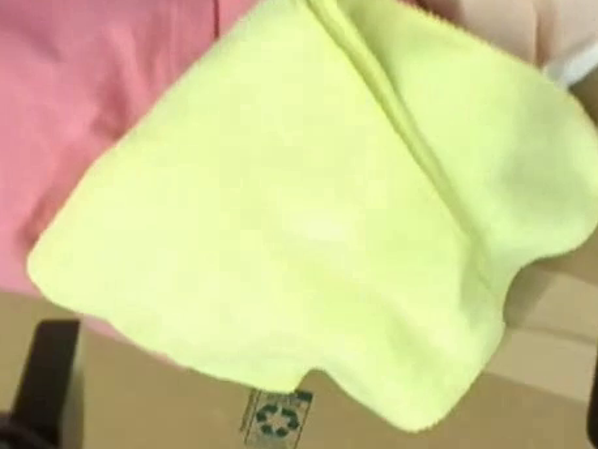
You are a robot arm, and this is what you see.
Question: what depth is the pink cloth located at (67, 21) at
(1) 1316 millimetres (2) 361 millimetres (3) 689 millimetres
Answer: 2

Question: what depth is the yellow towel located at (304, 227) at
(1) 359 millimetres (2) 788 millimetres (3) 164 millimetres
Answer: 1

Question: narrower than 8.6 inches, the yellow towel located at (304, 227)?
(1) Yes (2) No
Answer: 1

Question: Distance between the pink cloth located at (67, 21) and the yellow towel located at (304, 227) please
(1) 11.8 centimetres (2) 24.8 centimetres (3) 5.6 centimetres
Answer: 1

